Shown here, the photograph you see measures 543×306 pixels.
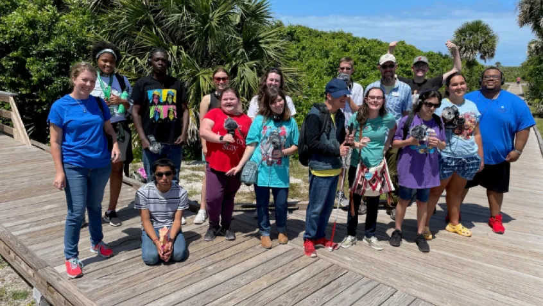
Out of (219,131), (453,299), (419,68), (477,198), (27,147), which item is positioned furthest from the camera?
(27,147)

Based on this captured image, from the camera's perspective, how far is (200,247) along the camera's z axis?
381 cm

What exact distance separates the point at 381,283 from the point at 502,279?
1.12m

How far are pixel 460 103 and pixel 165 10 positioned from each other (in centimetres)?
716

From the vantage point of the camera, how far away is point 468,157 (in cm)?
409

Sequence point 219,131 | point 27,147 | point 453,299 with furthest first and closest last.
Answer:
point 27,147 → point 219,131 → point 453,299

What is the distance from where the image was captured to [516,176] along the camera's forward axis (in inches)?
320

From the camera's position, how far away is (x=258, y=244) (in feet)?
12.8

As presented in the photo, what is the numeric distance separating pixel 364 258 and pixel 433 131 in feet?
4.60

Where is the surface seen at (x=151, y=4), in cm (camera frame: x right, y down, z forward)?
(-290, -361, 927)

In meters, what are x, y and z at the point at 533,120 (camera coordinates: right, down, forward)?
(2.93, -0.37, 4.29)

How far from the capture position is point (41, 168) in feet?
23.1

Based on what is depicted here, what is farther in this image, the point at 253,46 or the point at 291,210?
the point at 253,46

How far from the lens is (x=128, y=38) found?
9172mm

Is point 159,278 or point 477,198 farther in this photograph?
point 477,198

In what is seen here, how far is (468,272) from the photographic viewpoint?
345 cm

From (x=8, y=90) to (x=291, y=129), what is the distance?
1032cm

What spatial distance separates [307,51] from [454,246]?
55.8ft

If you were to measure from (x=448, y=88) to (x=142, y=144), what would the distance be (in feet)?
10.8

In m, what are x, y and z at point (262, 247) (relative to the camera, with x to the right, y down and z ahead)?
(-0.09, 0.95, 3.84)

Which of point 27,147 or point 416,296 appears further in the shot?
point 27,147

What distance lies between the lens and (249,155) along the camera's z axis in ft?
12.3

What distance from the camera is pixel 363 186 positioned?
3729mm
